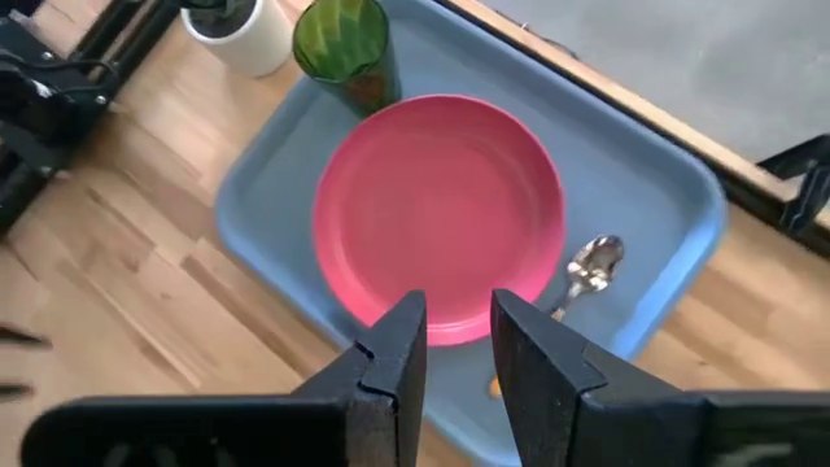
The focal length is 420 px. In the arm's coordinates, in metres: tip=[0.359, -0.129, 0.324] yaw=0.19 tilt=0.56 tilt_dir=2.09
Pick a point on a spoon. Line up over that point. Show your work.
Spoon: at (592, 266)
Going straight down, the gripper lands at: (495, 307)
Error right in the picture ≈ 0.093 m
Error up in the picture ≈ 0.038 m
Picture right, in the arm's axes = (cos(yaw), sin(yaw)) = (cos(0.19), sin(0.19)) = (0.982, 0.189)
Picture up, in the arm's axes = (-sin(yaw), cos(yaw)) = (-0.189, 0.982)
Move = error right · picture right + error up · picture up = 0.093 · (0.982, 0.189) + 0.038 · (-0.189, 0.982) = (0.084, 0.055) m
New position = tip + move = (0.359, -0.129) + (0.084, 0.055) = (0.443, -0.074) m
Length of the move = √(0.084² + 0.055²) = 0.100 m
Already lined up (within 0.02 m)? 0.100 ≥ 0.02, so no
